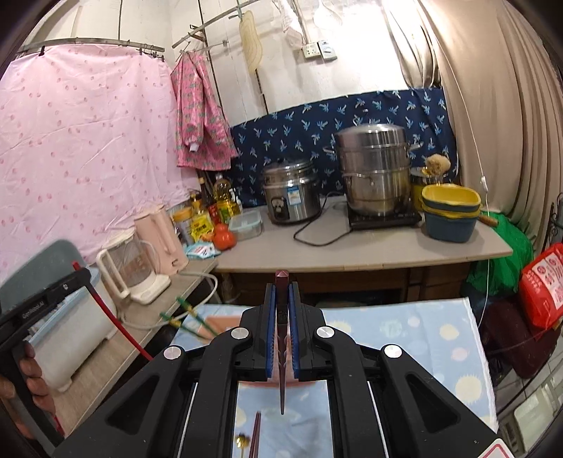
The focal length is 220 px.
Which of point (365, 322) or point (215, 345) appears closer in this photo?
point (215, 345)

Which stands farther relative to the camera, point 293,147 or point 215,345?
point 293,147

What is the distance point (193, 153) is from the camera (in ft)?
3.39

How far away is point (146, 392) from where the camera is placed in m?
0.04

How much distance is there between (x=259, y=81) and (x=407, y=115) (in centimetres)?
83.1

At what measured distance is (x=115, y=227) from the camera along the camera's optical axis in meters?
0.70

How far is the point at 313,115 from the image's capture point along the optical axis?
95.2 cm

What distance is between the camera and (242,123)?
3.515 feet

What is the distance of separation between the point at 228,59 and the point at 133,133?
740 millimetres

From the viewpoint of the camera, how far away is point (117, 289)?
21.14 inches

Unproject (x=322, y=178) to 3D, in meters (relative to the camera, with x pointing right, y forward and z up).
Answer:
(0.210, 1.135, 0.312)

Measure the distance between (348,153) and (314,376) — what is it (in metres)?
0.74

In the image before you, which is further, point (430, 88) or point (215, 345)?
point (430, 88)

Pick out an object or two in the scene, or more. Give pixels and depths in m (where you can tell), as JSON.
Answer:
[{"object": "pink kettle", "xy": [162, 238], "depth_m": 0.660}, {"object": "tall stacked steamer pot", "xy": [375, 173], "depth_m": 0.656}, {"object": "steel rice cooker", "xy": [290, 192], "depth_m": 0.883}, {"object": "counter", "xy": [352, 252], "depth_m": 0.664}, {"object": "glass kettle", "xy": [132, 266]}, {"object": "blue patterned cloth", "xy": [317, 130], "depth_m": 0.988}]

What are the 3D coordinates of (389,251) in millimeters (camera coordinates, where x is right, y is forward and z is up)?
(328, 616, -46)

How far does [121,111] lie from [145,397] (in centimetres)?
113.3

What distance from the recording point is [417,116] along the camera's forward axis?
0.77 meters

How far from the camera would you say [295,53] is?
891 millimetres
